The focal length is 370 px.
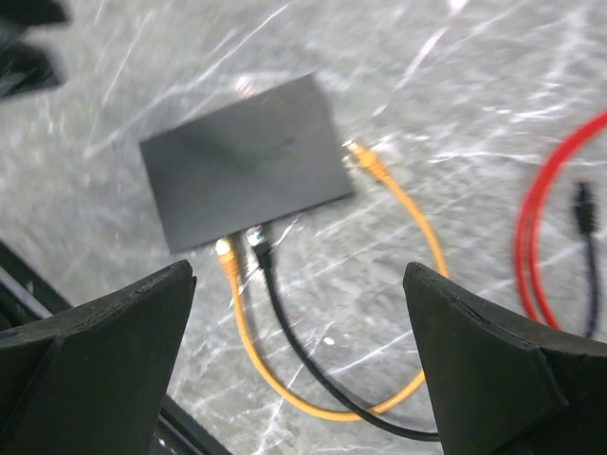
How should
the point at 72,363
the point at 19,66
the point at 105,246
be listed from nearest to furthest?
the point at 72,363 → the point at 19,66 → the point at 105,246

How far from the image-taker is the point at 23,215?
1.177 feet

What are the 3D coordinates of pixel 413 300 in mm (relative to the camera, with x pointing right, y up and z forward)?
(39, -28, 141)

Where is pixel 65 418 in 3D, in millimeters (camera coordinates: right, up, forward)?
(-49, -39, 74)

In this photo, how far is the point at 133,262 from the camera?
0.339m

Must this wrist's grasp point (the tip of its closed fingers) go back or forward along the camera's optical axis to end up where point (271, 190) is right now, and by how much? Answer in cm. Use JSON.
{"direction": "forward", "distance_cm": 14.3}

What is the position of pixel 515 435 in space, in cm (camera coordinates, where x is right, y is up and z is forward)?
(3.9, -4.0, 7.1)

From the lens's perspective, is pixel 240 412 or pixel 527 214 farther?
pixel 240 412

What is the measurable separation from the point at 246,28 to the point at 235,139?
10.7cm

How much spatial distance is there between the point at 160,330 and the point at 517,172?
279 mm

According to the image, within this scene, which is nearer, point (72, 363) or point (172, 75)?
point (72, 363)

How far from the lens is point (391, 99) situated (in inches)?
11.97

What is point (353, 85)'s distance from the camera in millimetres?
309

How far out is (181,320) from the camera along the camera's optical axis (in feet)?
0.447

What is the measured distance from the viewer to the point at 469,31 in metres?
0.295

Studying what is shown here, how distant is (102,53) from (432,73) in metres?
0.299

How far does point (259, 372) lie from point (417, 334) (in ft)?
0.719

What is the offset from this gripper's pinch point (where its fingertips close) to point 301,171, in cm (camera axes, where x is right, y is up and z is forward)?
(-0.2, 6.1, 14.0)

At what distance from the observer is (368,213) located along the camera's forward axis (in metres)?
0.306

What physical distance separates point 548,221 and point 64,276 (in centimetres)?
42.5

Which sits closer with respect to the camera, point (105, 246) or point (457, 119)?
point (457, 119)

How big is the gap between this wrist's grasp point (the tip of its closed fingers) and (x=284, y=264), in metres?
0.169

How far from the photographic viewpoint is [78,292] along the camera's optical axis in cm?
34.9

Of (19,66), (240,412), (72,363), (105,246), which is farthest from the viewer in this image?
(105,246)

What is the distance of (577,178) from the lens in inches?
11.10

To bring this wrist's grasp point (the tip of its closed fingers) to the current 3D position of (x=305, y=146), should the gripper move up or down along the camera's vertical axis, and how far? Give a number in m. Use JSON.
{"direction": "up", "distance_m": 0.080}

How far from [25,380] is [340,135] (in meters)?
0.277
